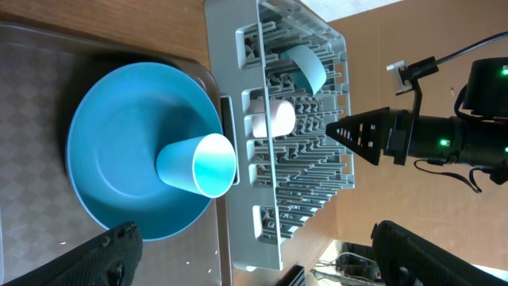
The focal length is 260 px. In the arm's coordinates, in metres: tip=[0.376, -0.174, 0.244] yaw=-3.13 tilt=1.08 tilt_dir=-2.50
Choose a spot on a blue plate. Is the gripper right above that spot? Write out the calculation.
Blue plate: at (147, 110)
Spot straight below the gripper: (25, 191)
Offset right in the picture ≈ 0.114 m
Offset up in the picture ≈ 0.096 m
Picture right, in the arm's axes = (cos(yaw), sin(yaw)) = (cos(-3.13), sin(-3.13)) = (-1.000, -0.012)
Picture up, in the arm's axes = (-sin(yaw), cos(yaw)) = (0.012, -1.000)
Move = offset right × picture right + offset up × picture up = 0.114 × (-1.000, -0.012) + 0.096 × (0.012, -1.000) = (-0.113, -0.097) m
Target = tip + move = (0.376, -0.174) + (-0.113, -0.097) = (0.263, -0.271) m
Distance to move = √((-0.113)² + (-0.097)²) = 0.149 m
Lined up (within 0.02 m)? 0.149 ≥ 0.02, so no
